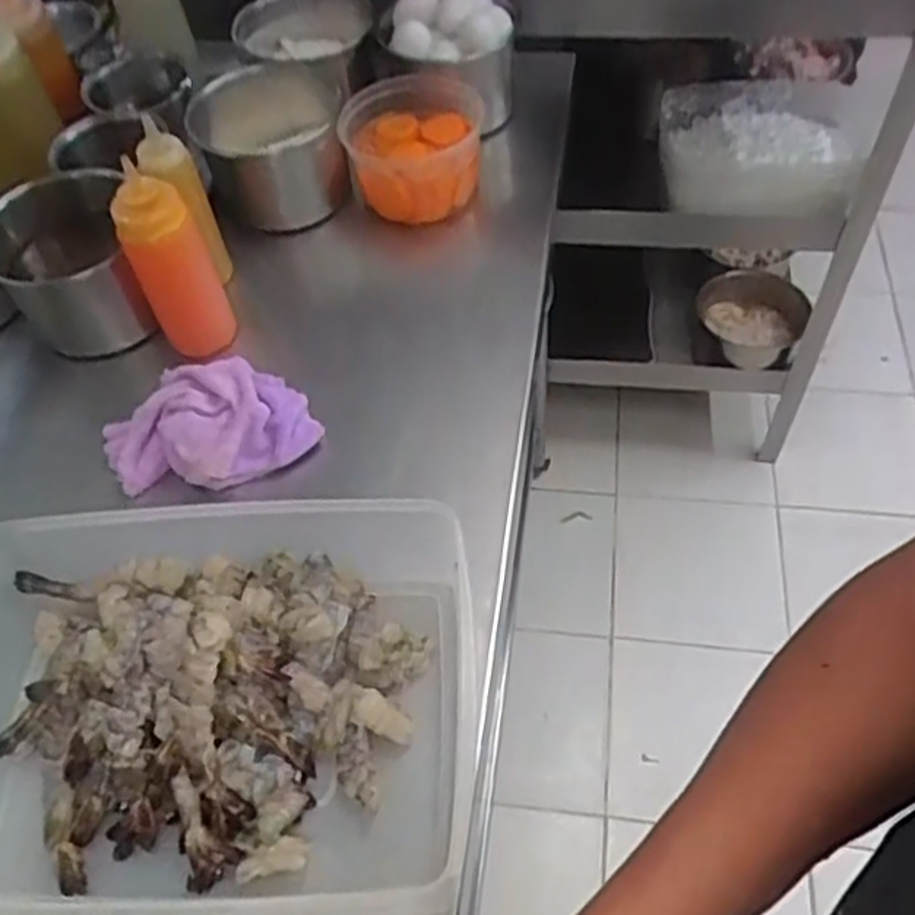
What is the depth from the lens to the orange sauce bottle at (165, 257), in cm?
75.0
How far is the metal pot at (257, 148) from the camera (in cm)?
87.9
